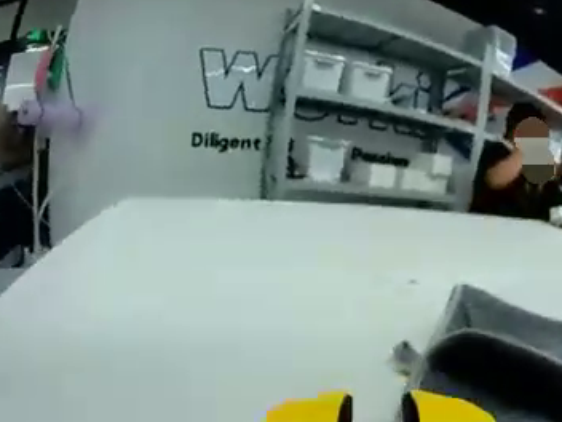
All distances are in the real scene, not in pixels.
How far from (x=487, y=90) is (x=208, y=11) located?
229.3 centimetres

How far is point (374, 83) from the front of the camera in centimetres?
207.1

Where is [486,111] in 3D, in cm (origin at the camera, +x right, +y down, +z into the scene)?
(155.5, -84.0, 223.9)

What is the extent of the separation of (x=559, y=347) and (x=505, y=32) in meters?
3.194

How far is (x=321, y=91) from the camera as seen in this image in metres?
2.002

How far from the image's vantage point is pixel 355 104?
80.82 inches

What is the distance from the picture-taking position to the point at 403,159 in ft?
9.567

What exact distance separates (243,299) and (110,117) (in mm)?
2386

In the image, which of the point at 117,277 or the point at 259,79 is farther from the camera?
the point at 259,79

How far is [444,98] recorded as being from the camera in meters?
2.896

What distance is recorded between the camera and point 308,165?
89.66 inches

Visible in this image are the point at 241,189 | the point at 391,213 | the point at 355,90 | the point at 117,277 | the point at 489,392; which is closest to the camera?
the point at 489,392

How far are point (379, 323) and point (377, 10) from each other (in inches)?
121.66

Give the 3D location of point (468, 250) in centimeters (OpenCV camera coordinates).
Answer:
(35.7, 7.2, 57.6)

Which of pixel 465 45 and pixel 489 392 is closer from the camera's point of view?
pixel 489 392

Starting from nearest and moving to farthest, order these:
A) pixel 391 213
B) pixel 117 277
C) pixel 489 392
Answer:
pixel 489 392 < pixel 117 277 < pixel 391 213

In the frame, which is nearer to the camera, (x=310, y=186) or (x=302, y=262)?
(x=302, y=262)

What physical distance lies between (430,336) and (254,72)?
101.26 inches

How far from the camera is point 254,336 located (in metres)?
0.264

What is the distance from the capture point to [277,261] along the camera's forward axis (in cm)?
45.1

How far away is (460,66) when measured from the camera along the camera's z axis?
2439mm

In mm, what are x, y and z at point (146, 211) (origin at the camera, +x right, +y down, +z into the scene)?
(-297, -4, 699)

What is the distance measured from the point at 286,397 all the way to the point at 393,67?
3067mm
